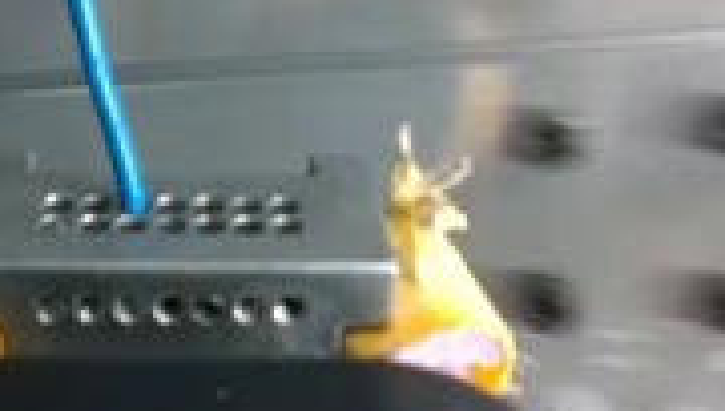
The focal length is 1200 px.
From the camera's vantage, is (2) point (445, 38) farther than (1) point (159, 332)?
Yes

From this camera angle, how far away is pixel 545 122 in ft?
0.713

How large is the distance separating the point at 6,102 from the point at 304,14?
61 millimetres

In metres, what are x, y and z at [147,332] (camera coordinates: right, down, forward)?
(-0.020, 0.012, 0.112)

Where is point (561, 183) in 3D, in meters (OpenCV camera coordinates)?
(0.034, -0.004, 0.220)

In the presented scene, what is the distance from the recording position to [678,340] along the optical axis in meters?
0.226

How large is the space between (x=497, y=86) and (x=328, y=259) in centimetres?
11.0

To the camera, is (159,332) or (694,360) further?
(694,360)

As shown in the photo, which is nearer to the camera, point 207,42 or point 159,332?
point 159,332

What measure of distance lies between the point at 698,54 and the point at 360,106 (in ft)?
0.185

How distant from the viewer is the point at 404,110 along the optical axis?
21.9 centimetres

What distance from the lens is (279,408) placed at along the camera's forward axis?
0.082 metres

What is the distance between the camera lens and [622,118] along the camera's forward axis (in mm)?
216

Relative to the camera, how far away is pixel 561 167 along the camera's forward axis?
0.219 m

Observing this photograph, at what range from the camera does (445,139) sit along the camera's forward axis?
22.0cm

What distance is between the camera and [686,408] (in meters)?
0.230

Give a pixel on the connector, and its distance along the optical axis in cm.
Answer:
(163, 271), 10.9 cm

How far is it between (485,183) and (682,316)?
41 millimetres
